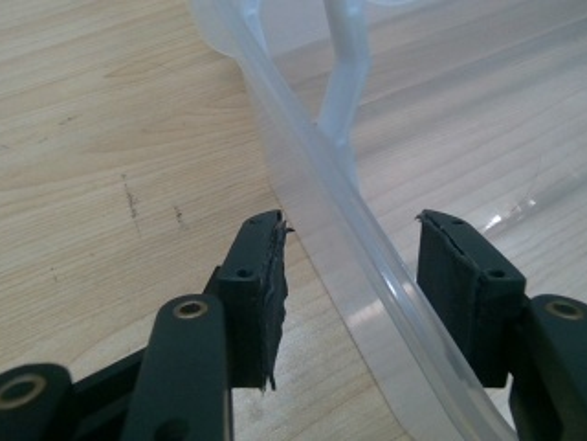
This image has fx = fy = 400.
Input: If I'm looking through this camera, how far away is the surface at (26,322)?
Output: 18.3 centimetres
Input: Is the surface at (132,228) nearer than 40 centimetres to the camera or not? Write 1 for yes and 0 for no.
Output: 1
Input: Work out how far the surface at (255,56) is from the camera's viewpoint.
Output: 9.5 centimetres
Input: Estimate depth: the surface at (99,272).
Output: 19.3 centimetres
